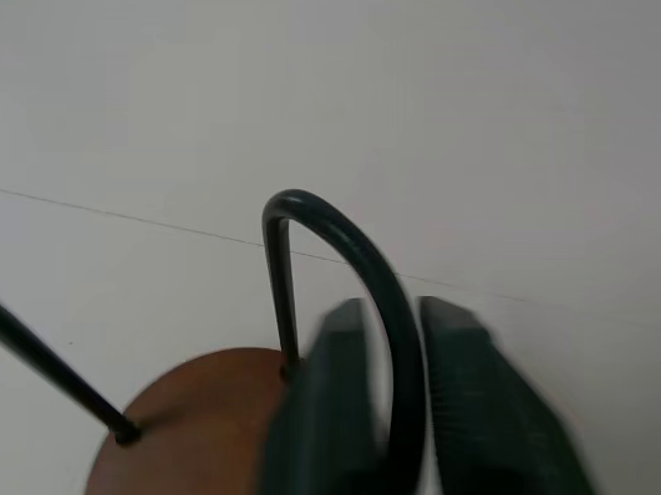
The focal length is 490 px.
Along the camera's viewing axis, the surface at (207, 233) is 0.246 m out.
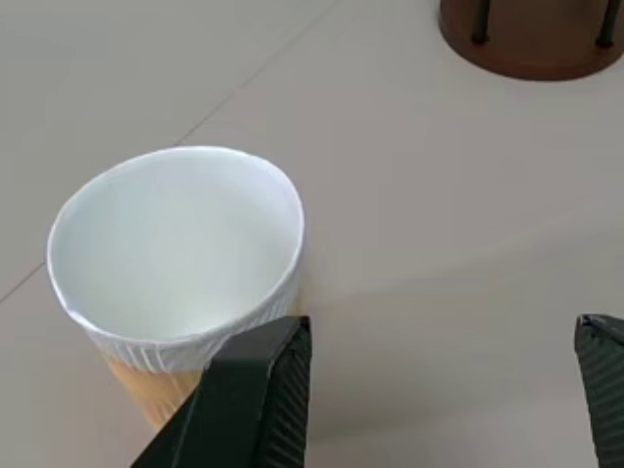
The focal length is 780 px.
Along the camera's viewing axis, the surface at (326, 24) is 0.426 m out.
